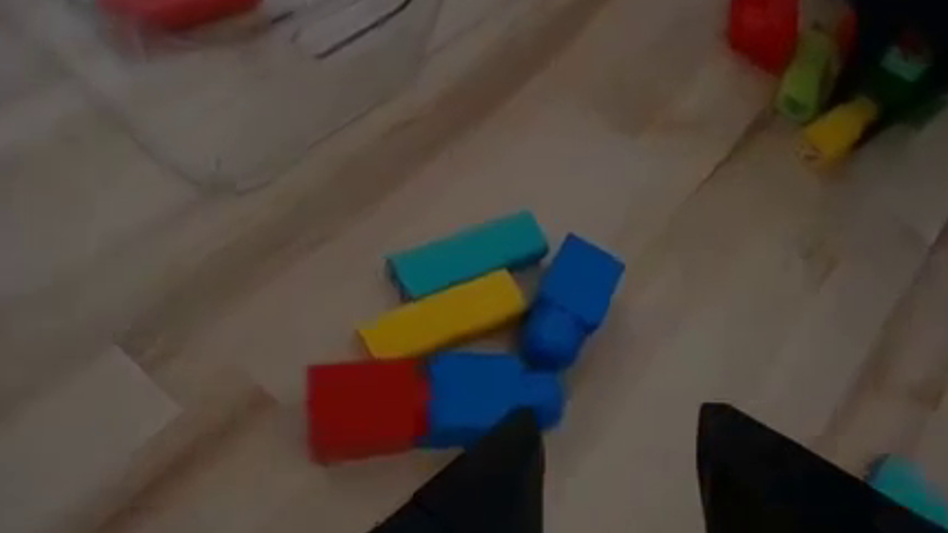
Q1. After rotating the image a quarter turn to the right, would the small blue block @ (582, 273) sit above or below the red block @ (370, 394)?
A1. Below.

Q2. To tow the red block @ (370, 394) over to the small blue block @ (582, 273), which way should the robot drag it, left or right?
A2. Right.

